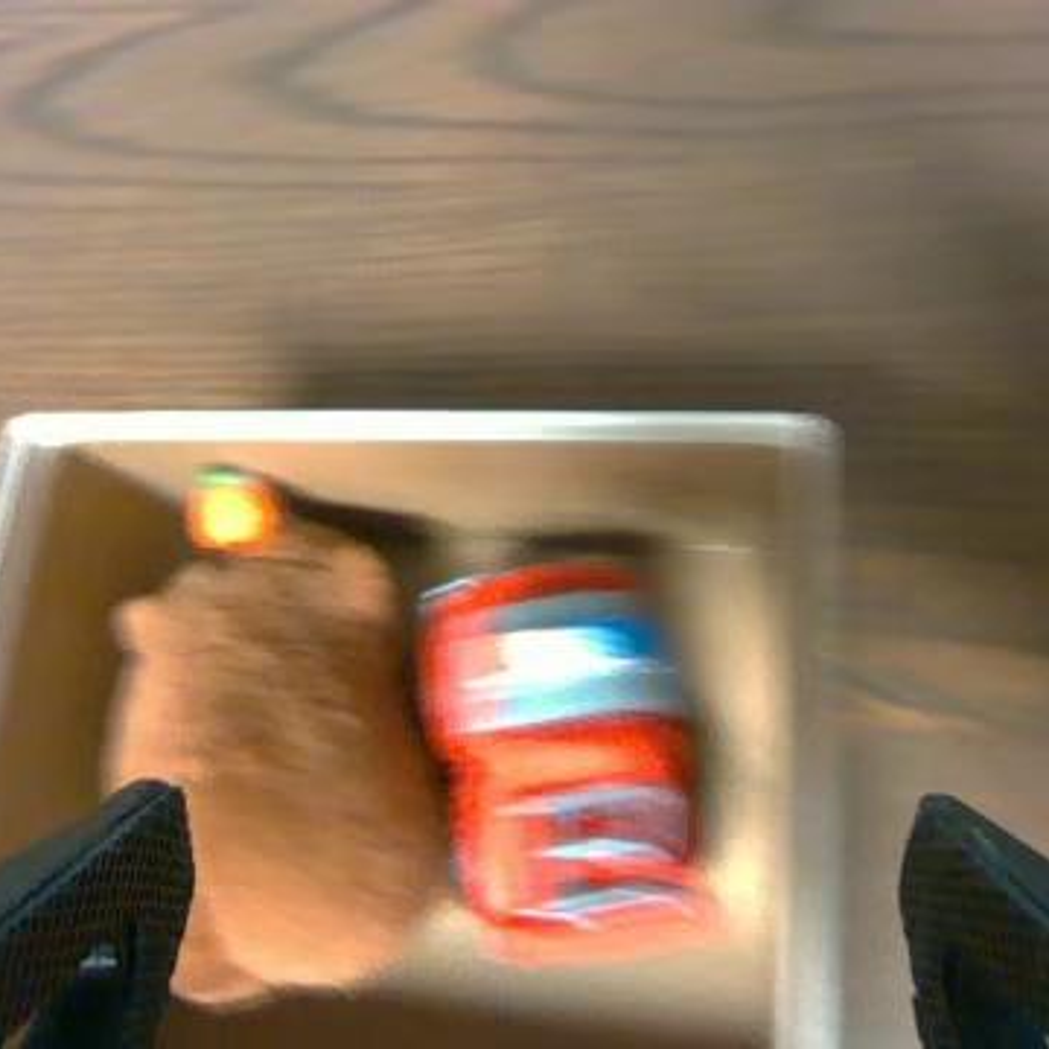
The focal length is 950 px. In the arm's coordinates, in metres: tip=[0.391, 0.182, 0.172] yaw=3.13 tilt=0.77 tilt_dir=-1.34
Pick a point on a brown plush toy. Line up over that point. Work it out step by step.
Brown plush toy: at (260, 703)
Where the gripper would land: (656, 848)
Error right in the picture ≈ -0.084 m
Error up in the picture ≈ 0.029 m
Picture right, in the arm's axes = (cos(yaw), sin(yaw)) = (cos(3.13), sin(3.13)) = (-1.000, 0.012)
Picture up, in the arm's axes = (-sin(yaw), cos(yaw)) = (-0.012, -1.000)
Move = error right × picture right + error up × picture up = -0.084 × (-1.000, 0.012) + 0.029 × (-0.012, -1.000) = (0.084, -0.030) m
Target = tip + move = (0.391, 0.182) + (0.084, -0.030) = (0.475, 0.152) m
Distance to move = √(0.084² + (-0.030)²) = 0.089 m
Already lined up (within 0.02 m)? 0.089 ≥ 0.02, so no
